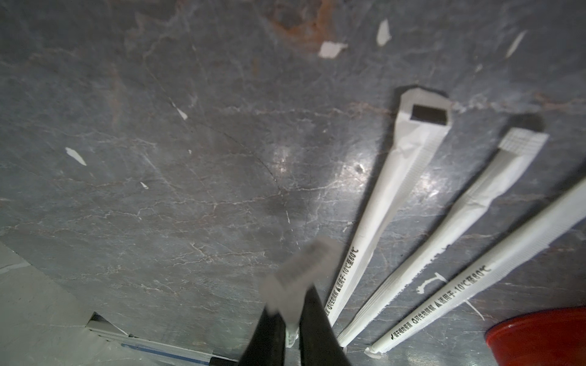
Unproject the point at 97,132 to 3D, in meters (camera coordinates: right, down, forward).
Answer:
(-0.087, -0.018, 0.091)

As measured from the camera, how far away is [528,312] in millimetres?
127

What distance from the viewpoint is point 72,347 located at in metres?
0.339

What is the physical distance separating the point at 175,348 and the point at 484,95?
488 mm

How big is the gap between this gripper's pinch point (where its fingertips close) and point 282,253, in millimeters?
33

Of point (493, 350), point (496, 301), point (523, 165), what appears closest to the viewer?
point (523, 165)

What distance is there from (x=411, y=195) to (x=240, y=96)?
78 millimetres

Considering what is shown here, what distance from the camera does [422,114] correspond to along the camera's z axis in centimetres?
6.1

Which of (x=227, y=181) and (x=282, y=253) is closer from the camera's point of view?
(x=227, y=181)

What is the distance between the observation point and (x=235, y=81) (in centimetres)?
6.9

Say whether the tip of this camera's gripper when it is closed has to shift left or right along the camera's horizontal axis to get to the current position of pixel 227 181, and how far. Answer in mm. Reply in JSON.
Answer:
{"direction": "left", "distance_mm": 31}

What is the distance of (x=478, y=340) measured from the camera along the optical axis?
160 millimetres

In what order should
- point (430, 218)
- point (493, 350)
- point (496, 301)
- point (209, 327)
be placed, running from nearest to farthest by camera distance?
point (430, 218)
point (496, 301)
point (493, 350)
point (209, 327)

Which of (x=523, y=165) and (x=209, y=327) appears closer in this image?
(x=523, y=165)

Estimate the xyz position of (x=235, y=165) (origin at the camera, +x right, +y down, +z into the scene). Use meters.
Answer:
(-0.025, -0.004, 0.091)

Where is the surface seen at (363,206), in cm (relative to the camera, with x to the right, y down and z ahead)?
(3.3, 1.4, 9.4)

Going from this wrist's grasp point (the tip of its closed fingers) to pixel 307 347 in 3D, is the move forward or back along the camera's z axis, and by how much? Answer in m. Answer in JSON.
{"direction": "back", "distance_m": 0.033}

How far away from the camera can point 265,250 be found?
0.128 meters

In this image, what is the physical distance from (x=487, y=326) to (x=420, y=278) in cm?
7.9

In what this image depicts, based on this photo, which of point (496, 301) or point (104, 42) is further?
point (496, 301)

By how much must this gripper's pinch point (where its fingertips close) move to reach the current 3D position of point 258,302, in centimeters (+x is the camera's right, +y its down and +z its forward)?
(-3.0, 5.4, 8.4)

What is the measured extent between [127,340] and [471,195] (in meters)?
0.531

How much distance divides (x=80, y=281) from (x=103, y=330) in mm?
224

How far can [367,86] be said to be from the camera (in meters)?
0.064

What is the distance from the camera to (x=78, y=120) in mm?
89

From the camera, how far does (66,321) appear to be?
1.064 feet

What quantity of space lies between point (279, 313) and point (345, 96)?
7.4 cm
